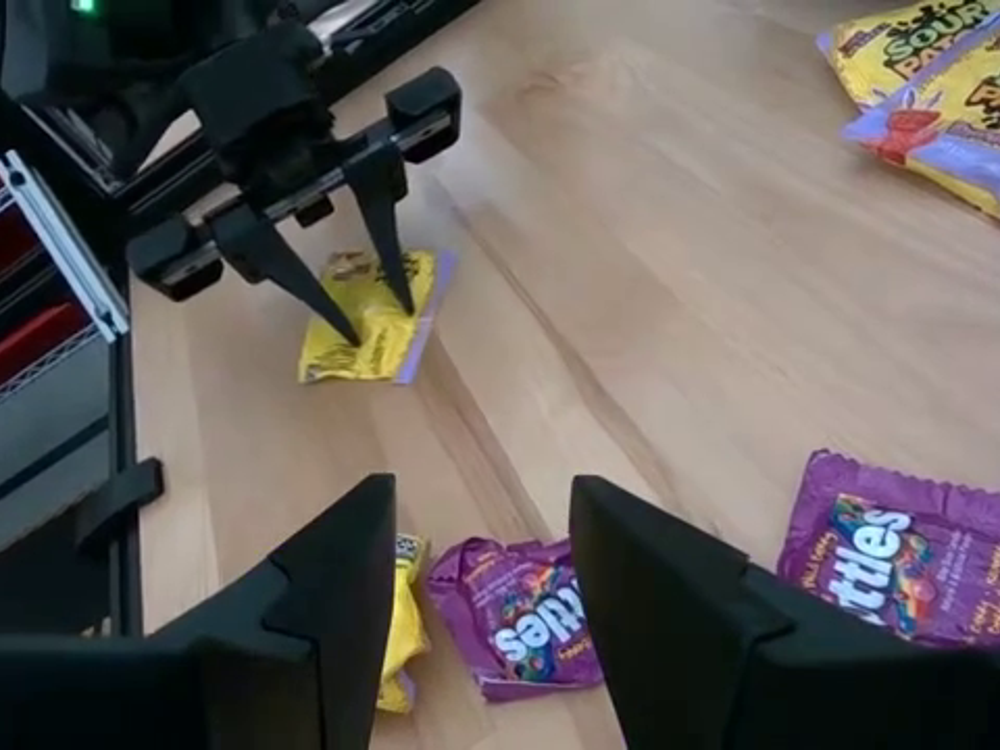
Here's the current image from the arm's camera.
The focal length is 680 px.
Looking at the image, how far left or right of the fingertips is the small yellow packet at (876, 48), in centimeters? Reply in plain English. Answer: The sideways correction needed to align the end effector with the small yellow packet at (876, 48) is 18.5 cm to the right.
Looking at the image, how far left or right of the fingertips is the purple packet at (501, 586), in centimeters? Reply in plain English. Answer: The sideways correction needed to align the end effector with the purple packet at (501, 586) is 1.6 cm to the right.
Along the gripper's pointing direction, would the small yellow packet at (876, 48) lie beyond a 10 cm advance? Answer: yep
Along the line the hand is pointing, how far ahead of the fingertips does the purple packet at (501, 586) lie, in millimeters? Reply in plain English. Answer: Projected onto the approach axis, the distance from the fingertips to the purple packet at (501, 586) comes to 91 mm.
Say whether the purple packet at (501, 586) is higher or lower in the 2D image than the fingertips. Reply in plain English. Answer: In the 2D image, the purple packet at (501, 586) appears lower than the fingertips.
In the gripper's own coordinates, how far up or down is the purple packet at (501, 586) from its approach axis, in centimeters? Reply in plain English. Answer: The up/down move of the end effector in its own frame that lines it up with the purple packet at (501, 586) is 8.8 cm down.
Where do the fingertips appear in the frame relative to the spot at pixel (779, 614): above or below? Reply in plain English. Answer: In the frame, the fingertips are above the spot at pixel (779, 614).
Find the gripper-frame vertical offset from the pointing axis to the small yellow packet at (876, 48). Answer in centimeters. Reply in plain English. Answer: The TCP, moving up or down in the end effector's frame to center on the small yellow packet at (876, 48), needs to go 8.8 cm up.
